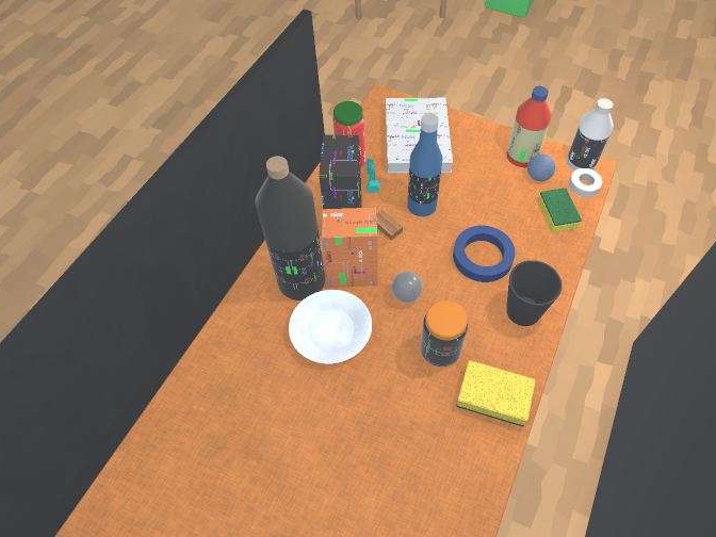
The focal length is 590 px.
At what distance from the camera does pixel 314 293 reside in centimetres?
106.3

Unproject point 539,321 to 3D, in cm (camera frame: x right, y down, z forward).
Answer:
(32.6, 9.5, 103.7)

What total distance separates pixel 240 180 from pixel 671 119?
181.7 centimetres

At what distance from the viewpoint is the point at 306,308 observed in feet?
3.454

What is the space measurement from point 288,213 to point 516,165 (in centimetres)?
58.8

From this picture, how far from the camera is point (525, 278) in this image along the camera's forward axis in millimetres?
1022

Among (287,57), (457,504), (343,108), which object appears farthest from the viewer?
(287,57)

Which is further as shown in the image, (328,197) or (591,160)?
(591,160)

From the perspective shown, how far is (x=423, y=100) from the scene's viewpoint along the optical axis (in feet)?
4.314

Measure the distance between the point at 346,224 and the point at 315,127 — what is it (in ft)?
2.233

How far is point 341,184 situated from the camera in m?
1.020

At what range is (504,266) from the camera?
3.525 feet

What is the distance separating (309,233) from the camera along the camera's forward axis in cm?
93.4

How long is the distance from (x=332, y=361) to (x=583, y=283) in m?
1.169

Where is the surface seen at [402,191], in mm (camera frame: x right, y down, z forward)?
(91, -160, 1212)

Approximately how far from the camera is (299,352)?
3.283 ft

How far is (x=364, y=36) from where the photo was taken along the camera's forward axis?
2582 mm

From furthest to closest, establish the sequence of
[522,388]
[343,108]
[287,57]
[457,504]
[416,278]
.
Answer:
[287,57] > [343,108] > [416,278] > [522,388] > [457,504]

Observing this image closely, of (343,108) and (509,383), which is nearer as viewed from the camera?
(509,383)

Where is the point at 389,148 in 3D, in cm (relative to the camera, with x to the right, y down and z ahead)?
(6.6, -25.3, 123.7)

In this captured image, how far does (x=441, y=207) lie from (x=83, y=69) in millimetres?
1968

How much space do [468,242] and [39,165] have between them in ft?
5.808

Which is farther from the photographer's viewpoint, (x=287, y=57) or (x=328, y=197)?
(x=287, y=57)
